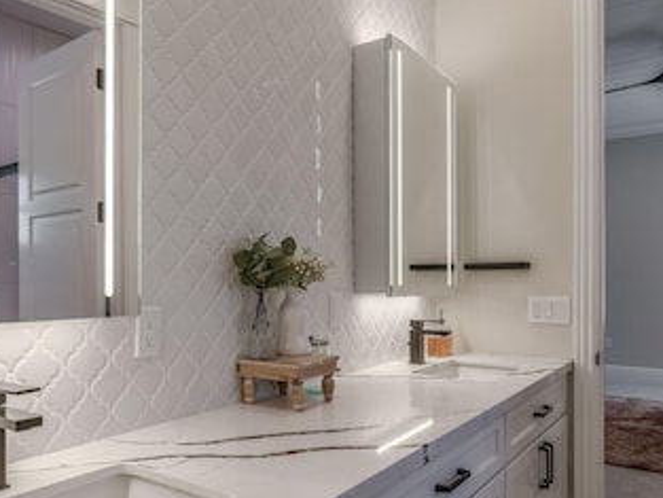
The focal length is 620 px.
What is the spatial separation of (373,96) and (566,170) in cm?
85

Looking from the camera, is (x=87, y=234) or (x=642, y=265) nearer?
(x=87, y=234)

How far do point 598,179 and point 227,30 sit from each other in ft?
5.10

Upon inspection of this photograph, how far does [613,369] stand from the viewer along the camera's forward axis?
22.8 ft

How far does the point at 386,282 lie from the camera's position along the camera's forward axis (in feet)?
7.04

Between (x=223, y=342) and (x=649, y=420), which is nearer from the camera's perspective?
(x=223, y=342)

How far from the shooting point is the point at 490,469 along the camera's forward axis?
156 cm

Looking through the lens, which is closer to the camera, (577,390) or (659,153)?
(577,390)

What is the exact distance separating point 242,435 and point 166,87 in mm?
800

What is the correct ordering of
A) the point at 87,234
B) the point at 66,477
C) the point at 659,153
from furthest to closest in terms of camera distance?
the point at 659,153, the point at 87,234, the point at 66,477

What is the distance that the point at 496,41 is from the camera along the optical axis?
2.72 meters

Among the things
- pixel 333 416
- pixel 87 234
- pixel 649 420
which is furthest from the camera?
pixel 649 420

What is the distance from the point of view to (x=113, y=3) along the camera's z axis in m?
1.28

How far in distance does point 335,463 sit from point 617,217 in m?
6.82

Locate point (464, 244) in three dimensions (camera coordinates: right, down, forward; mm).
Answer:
(570, -9, 2728)

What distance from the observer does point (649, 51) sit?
4845 millimetres

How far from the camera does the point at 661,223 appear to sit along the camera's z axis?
22.5 feet

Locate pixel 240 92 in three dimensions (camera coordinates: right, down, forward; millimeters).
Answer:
(-247, -411, 1657)

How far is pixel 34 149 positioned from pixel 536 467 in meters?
1.71

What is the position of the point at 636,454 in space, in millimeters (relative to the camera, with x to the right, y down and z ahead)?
(1979, 1355, 4082)

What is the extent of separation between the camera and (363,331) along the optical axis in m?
2.23

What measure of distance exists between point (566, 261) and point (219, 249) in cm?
152

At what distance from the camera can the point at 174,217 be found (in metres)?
1.43
